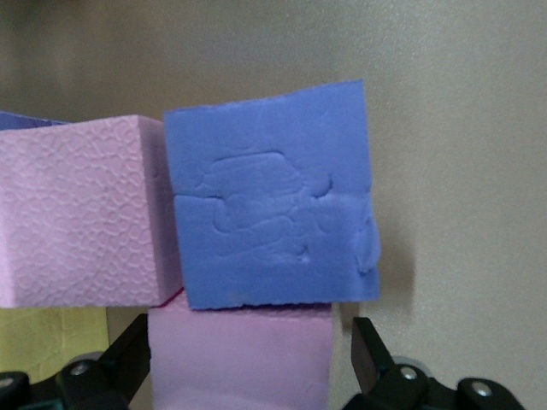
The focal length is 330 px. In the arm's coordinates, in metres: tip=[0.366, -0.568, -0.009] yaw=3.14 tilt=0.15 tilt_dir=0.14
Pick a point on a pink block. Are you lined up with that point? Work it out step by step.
Pink block: pixel (88, 237)
Where the gripper would land: (255, 333)
Gap right in the picture ≈ -0.038 m
Gap up in the picture ≈ 0.061 m
Picture right, in the arm's axes = (cos(yaw), sin(yaw)) = (cos(3.14), sin(3.14)) = (-1.000, 0.002)
Picture up, in the arm's axes = (-sin(yaw), cos(yaw)) = (-0.002, -1.000)
Move = gap right × picture right + gap up × picture up = -0.038 × (-1.000, 0.002) + 0.061 × (-0.002, -1.000) = (0.038, -0.061) m
Goal = tip + move = (0.366, -0.568) + (0.038, -0.061) = (0.404, -0.629) m
Distance to move = √(0.038² + (-0.061)²) = 0.072 m
Lined up (within 0.02 m)? 0.072 ≥ 0.02, so no
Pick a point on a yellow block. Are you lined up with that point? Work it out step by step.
Yellow block: pixel (40, 339)
Where the gripper would land: (255, 333)
Gap right in the picture ≈ -0.081 m
Gap up in the picture ≈ 0.013 m
Picture right, in the arm's axes = (cos(yaw), sin(yaw)) = (cos(3.14), sin(3.14)) = (-1.000, 0.002)
Picture up, in the arm's axes = (-sin(yaw), cos(yaw)) = (-0.002, -1.000)
Move = gap right × picture right + gap up × picture up = -0.081 × (-1.000, 0.002) + 0.013 × (-0.002, -1.000) = (0.081, -0.013) m
Goal = tip + move = (0.366, -0.568) + (0.081, -0.013) = (0.447, -0.581) m
Distance to move = √(0.081² + (-0.013)²) = 0.082 m
Lined up (within 0.02 m)? 0.082 ≥ 0.02, so no
